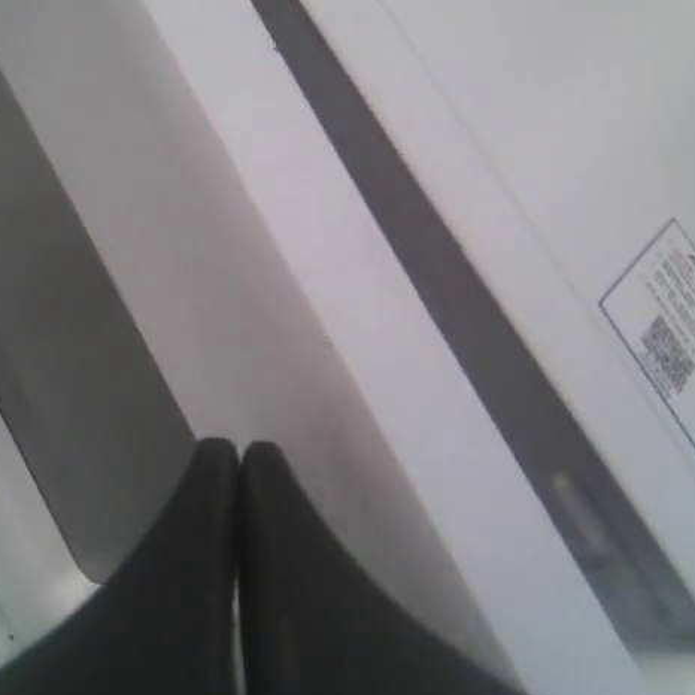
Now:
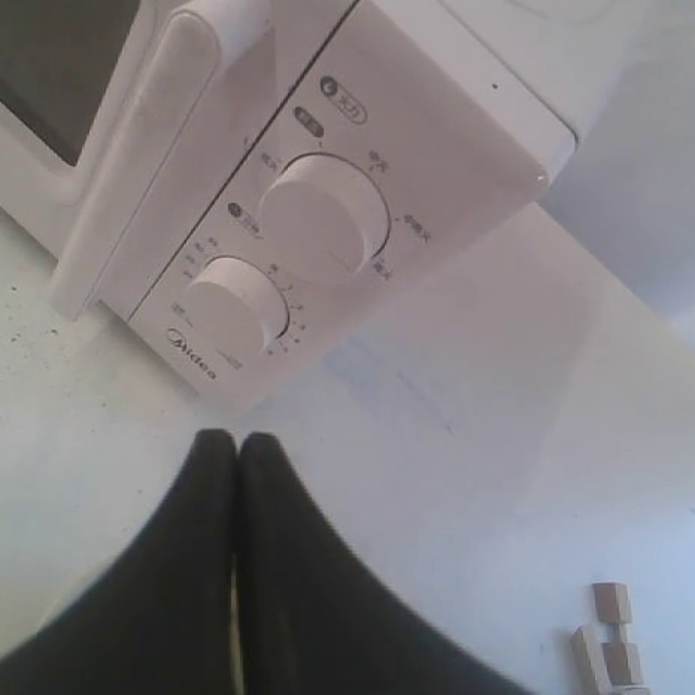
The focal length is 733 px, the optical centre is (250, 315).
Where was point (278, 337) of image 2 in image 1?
out of view
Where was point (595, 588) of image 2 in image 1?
out of view
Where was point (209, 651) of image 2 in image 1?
on the gripper
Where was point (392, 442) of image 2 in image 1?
out of view
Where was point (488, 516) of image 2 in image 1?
out of view
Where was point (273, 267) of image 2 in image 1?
out of view
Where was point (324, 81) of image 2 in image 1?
out of view
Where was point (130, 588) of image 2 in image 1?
on the gripper
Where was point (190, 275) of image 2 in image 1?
out of view
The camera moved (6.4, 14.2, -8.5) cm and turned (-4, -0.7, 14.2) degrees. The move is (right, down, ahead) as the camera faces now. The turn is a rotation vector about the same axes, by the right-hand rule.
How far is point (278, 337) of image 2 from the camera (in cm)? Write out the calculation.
In image 1: out of view, so can't triangulate
Depth by eye ~ 33.9 cm
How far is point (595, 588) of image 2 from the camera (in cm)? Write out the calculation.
In image 1: out of view, so can't triangulate
Depth by eye ~ 51.0 cm
